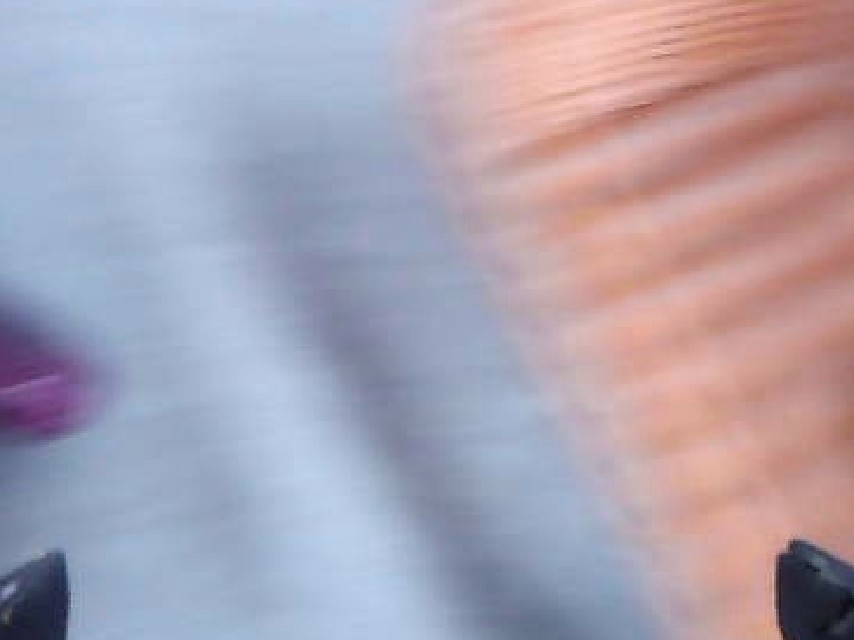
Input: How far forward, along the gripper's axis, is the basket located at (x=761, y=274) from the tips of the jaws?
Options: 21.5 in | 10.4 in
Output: 10.4 in
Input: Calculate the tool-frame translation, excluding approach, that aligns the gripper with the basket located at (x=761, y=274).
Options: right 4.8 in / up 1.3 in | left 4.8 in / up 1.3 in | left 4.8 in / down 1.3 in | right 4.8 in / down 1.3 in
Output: right 4.8 in / down 1.3 in
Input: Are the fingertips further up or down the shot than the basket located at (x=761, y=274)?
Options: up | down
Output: down
